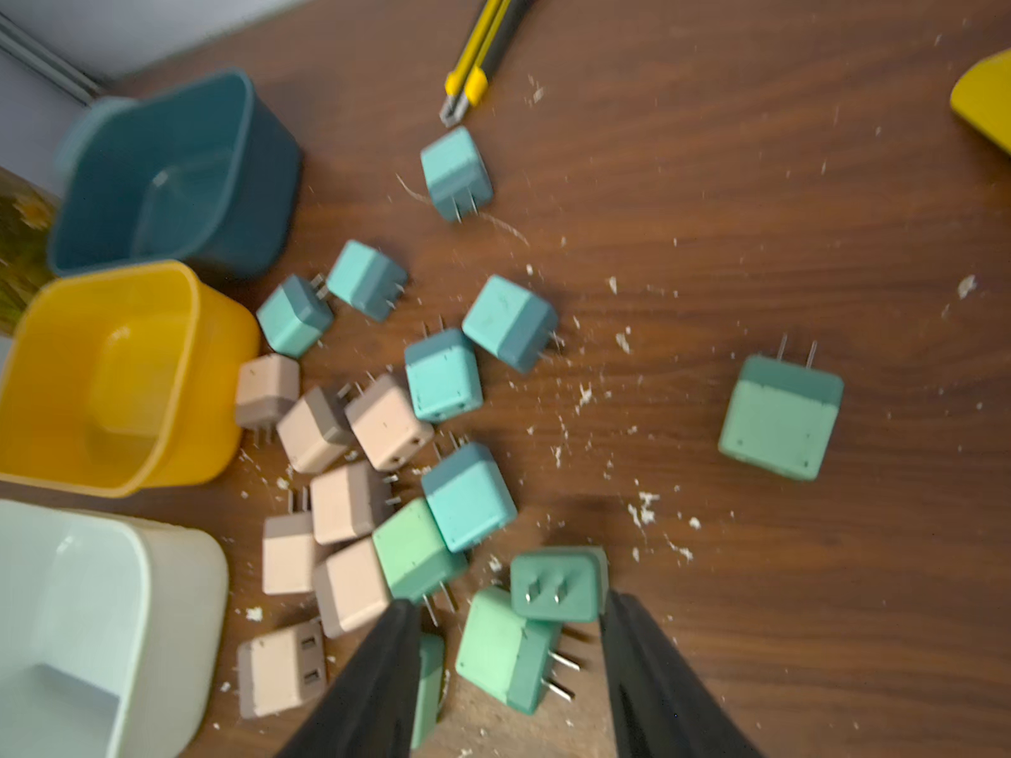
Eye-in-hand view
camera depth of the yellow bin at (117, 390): 44 cm.
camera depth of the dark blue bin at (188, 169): 46 cm.
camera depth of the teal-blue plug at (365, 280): 32 cm.
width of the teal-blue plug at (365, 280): 6 cm.
